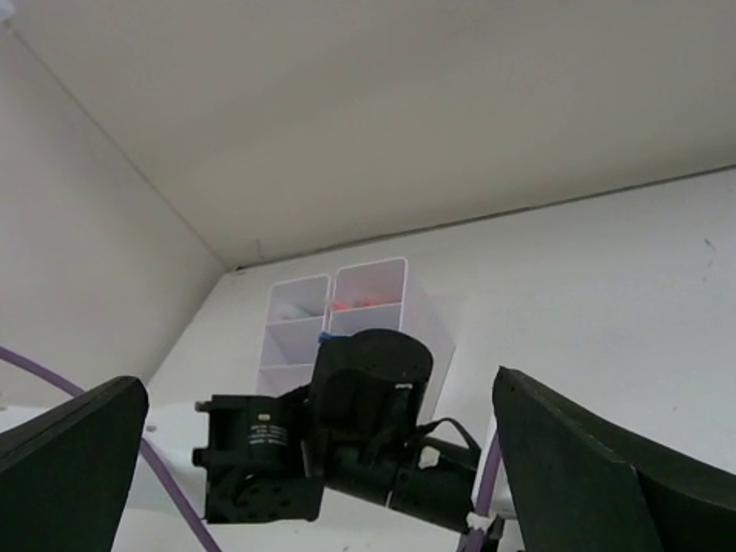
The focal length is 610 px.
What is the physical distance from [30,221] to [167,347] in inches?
12.47

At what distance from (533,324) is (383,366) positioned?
0.356m

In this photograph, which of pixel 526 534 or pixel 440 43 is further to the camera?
pixel 440 43

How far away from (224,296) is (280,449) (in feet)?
2.521

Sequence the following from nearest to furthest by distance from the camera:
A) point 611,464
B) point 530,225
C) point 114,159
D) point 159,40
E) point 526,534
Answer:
point 611,464 < point 526,534 < point 530,225 < point 159,40 < point 114,159

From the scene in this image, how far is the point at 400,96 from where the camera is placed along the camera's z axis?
2.638 ft

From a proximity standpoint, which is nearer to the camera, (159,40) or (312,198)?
(159,40)

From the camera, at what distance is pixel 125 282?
104.6 cm

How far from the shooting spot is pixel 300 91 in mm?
852

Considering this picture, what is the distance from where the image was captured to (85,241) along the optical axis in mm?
997

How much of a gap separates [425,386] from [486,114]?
0.501 metres

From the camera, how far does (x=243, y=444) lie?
0.372 m

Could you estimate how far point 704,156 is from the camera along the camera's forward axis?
72.2 cm

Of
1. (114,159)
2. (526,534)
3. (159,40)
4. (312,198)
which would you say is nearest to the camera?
(526,534)

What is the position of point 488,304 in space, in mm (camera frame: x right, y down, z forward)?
(143, 35, 734)

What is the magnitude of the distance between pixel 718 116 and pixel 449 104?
0.982ft

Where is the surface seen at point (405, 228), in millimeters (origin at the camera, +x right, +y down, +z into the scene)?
(57, -73, 973)

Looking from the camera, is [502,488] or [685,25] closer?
[502,488]

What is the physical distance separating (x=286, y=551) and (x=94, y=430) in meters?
0.553

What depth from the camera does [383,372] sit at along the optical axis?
1.173ft

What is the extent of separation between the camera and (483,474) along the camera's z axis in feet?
1.111

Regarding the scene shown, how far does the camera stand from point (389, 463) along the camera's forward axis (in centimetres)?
37.5

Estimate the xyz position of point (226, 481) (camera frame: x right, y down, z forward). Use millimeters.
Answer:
(-86, 125, 360)
